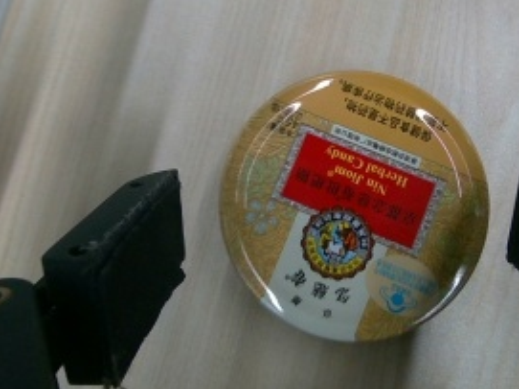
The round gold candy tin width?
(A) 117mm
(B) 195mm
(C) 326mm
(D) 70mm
D
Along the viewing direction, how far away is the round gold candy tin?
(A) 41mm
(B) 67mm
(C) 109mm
C
